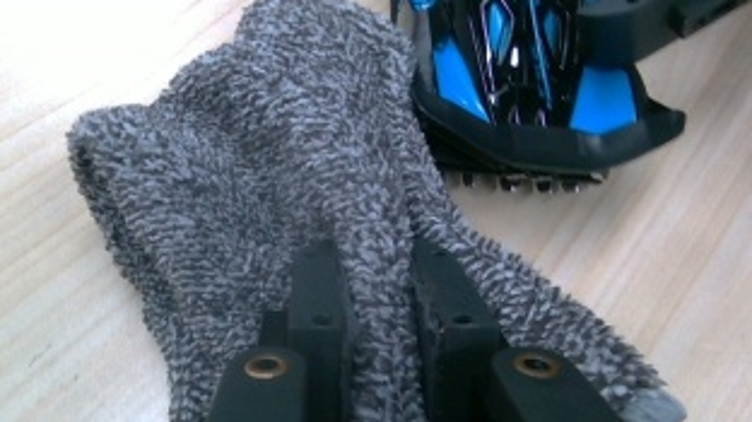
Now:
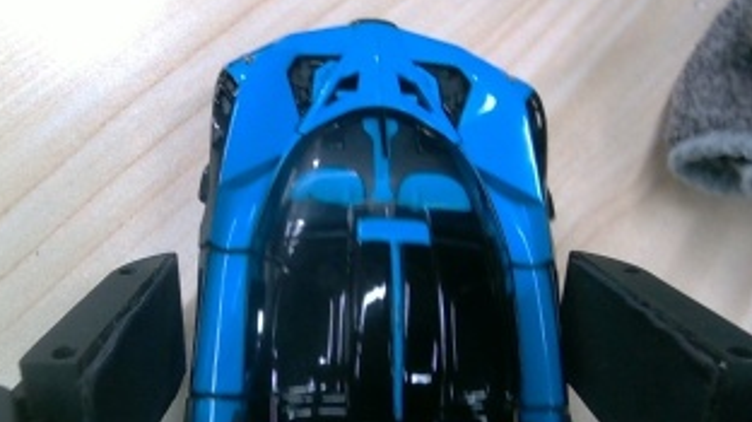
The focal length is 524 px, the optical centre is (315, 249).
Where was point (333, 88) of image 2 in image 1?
out of view
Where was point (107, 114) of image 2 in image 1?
out of view
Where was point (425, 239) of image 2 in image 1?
out of view
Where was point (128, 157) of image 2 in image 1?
out of view
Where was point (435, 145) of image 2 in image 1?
out of view
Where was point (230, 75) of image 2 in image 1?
out of view
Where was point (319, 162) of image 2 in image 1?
out of view
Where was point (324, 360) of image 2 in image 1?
out of view
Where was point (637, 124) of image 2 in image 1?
out of view
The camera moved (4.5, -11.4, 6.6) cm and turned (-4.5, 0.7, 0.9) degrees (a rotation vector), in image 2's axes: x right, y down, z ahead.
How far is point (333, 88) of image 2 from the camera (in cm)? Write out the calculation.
Same point in image 1: out of view, so can't triangulate
Depth ≈ 8.8 cm
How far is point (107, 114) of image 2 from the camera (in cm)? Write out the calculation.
Same point in image 1: out of view, so can't triangulate
Depth ≈ 12.9 cm
